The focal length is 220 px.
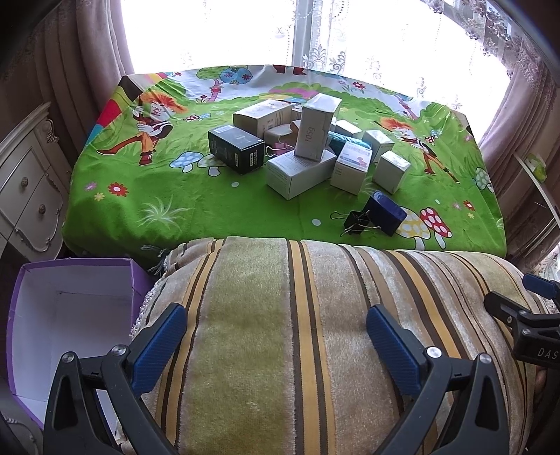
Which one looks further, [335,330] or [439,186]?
[439,186]

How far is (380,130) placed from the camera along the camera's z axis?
1.344ft

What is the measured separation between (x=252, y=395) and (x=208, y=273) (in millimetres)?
83

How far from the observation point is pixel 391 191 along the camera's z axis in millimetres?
272

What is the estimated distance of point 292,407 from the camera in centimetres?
7.2

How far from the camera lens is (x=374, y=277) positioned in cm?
13.4

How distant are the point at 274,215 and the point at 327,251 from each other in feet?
0.325

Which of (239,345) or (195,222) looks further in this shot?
(195,222)

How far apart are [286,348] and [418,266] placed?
0.121 meters

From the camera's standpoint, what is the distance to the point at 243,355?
93mm

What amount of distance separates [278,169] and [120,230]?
205 millimetres

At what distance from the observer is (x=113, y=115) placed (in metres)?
0.276

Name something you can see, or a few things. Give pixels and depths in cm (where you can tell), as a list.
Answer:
- striped plush cushion (315, 315): 11.1 cm
- green cartoon-print tablecloth (168, 196): 25.0 cm
- long white box (301, 172): 23.2 cm
- dark blue box (384, 212): 22.3 cm
- white carved dresser (25, 182)
- black box (236, 149): 24.6 cm

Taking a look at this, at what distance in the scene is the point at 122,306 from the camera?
0.797 feet

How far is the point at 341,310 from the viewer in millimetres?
113

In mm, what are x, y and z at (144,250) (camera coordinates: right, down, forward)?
(-152, 9, 216)

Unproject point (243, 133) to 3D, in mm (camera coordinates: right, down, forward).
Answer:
(-45, -149, 268)

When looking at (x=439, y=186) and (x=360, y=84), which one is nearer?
(x=439, y=186)
